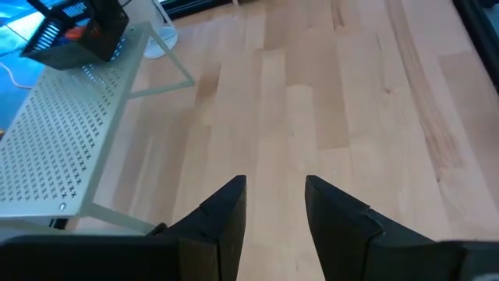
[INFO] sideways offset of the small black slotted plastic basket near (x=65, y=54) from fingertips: 289 mm left
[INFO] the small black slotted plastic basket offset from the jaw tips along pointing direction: 296 mm
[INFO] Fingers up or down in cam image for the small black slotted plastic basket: Up
